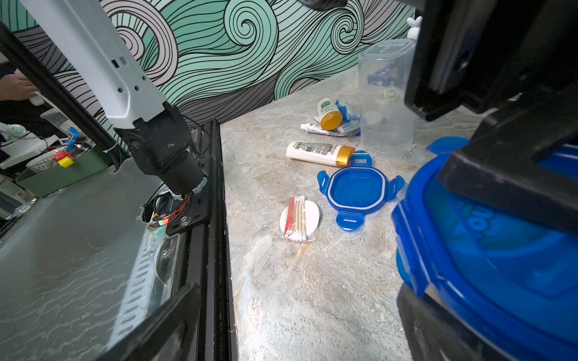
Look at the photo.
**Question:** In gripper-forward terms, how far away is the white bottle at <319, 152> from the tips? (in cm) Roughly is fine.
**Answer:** Along where the gripper points, the separation between its tips and the white bottle at <319, 152> is 26 cm.

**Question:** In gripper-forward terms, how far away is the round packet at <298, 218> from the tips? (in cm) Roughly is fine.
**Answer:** Along where the gripper points, the separation between its tips and the round packet at <298, 218> is 17 cm.

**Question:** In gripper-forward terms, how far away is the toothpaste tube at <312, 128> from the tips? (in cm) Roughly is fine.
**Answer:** Along where the gripper points, the separation between its tips and the toothpaste tube at <312, 128> is 36 cm.

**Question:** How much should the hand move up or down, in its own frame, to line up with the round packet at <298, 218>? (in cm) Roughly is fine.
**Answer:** In the gripper's own frame, the vertical correction needed to align with the round packet at <298, 218> is 9 cm down.

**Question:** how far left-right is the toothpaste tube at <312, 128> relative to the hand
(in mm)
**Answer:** Laterally, the toothpaste tube at <312, 128> lies away from the gripper tips by 35 mm right.

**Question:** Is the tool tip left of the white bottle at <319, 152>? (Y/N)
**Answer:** Y.

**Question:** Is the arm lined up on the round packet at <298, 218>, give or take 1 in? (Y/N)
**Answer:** N.

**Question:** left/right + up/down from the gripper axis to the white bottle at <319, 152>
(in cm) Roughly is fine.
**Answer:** To line the gripper up with the white bottle at <319, 152> in its own frame, it should move 4 cm right and 3 cm down.

